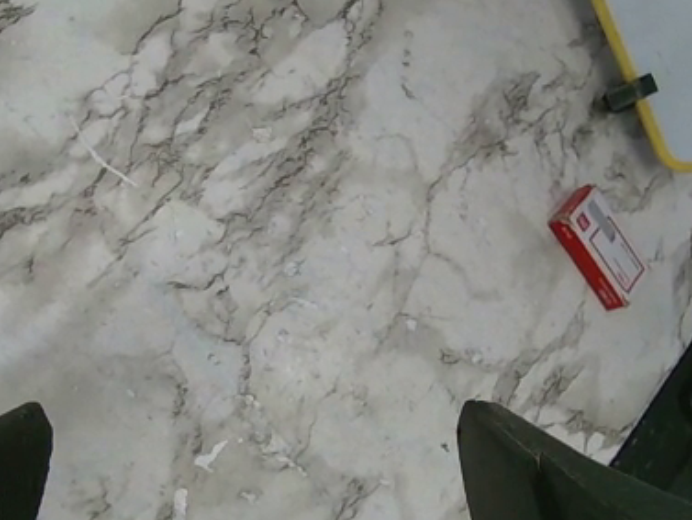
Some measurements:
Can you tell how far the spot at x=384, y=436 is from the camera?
35.5 cm

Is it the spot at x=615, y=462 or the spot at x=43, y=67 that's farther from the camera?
the spot at x=615, y=462

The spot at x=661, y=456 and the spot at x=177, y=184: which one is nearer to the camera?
the spot at x=177, y=184

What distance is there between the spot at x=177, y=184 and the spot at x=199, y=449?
11.9 cm

